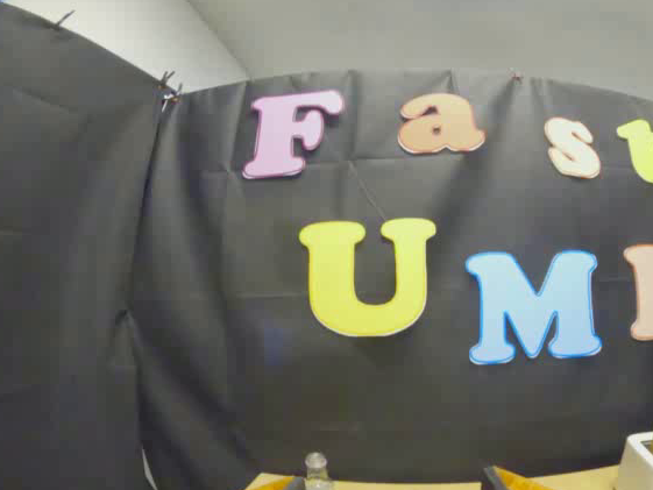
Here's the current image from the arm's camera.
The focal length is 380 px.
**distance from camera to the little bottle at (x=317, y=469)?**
~55.3 cm

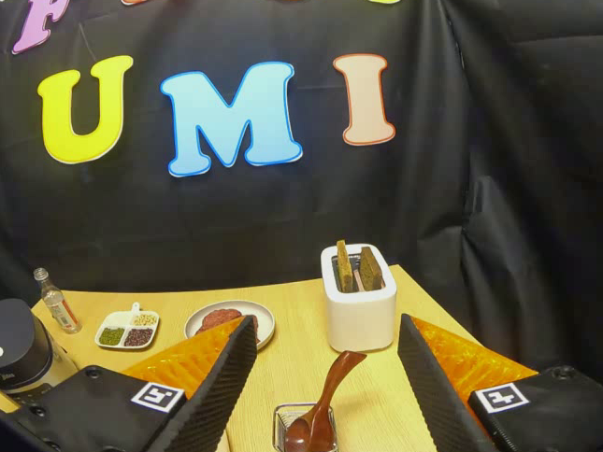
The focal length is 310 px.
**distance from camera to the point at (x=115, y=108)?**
~64.3 cm

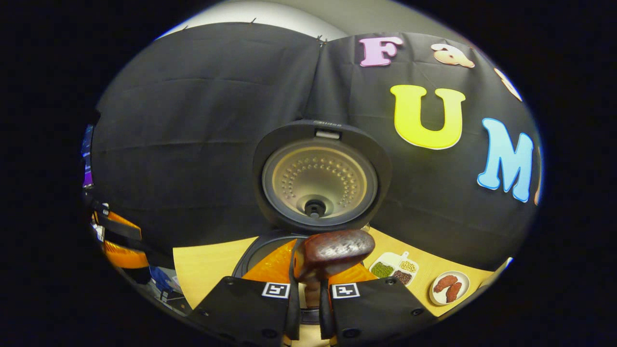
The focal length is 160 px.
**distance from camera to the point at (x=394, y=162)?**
~69.3 cm

